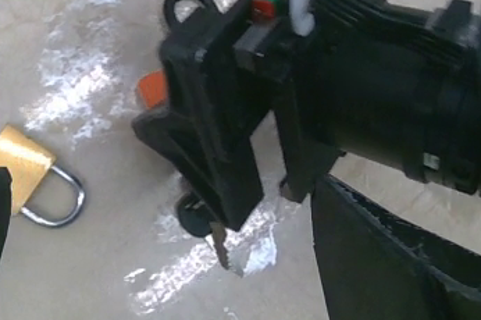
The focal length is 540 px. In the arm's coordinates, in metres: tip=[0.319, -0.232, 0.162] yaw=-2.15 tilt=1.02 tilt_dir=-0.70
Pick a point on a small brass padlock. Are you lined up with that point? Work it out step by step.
Small brass padlock: at (14, 152)
Where the gripper would land if lowered straight down: (114, 185)
Offset right in the image ≈ -0.051 m
Offset up in the image ≈ 0.016 m
Image right, in the arm's axes = (cos(yaw), sin(yaw)) = (cos(-2.15), sin(-2.15)) = (-0.547, -0.837)
Image up, in the arm's axes = (-sin(yaw), cos(yaw)) = (0.837, -0.547)
Move = offset right · image right + offset up · image up = -0.051 · (-0.547, -0.837) + 0.016 · (0.837, -0.547) = (0.041, 0.034) m
Goal = tip + move = (0.319, -0.232) + (0.041, 0.034) = (0.360, -0.198) m
Length of the move = √(0.041² + 0.034²) = 0.053 m
Lined up (within 0.02 m)? 0.053 ≥ 0.02, so no
